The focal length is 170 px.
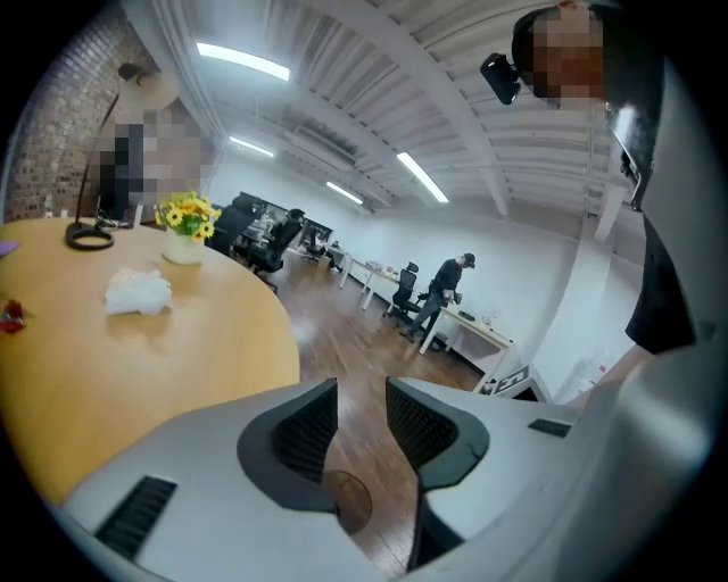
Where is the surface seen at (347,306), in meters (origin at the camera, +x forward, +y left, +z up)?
(2.942, 0.263, -0.282)

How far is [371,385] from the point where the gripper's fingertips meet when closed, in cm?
139.4

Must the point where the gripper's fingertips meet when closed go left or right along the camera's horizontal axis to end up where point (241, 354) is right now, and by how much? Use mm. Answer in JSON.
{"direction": "left", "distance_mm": 186}

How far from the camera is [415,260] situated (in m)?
3.856

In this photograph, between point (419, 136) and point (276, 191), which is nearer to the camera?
point (419, 136)

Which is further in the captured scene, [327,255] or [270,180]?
[327,255]

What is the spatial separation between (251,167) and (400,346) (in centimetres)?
556.2

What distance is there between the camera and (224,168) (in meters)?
3.258

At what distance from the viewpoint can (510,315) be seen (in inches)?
86.06

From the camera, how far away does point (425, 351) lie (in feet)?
7.981

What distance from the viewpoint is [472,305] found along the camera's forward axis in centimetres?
270.1

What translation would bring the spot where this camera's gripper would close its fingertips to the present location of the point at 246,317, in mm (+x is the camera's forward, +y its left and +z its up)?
(188, 236, -1)

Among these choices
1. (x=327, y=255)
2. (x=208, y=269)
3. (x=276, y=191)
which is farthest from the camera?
(x=327, y=255)

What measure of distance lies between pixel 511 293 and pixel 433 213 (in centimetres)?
244.4

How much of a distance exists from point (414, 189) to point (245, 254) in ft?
10.808

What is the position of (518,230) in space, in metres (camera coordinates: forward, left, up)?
(2.225, -2.608, 1.008)

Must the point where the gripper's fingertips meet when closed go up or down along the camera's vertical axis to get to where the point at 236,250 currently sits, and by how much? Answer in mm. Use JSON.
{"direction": "up", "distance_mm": 507}

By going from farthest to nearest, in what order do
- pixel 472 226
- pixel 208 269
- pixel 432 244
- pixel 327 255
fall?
1. pixel 327 255
2. pixel 432 244
3. pixel 472 226
4. pixel 208 269

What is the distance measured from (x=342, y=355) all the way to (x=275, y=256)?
4.429 ft

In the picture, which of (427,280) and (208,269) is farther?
(427,280)

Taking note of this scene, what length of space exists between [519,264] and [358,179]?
13.460 feet

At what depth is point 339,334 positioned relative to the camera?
1908 mm

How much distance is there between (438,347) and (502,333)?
42.00 inches

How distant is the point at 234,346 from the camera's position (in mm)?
220

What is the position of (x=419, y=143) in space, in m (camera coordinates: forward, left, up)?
(2.181, -0.898, 2.336)

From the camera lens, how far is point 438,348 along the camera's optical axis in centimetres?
270.5

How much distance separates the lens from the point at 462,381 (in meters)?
1.912
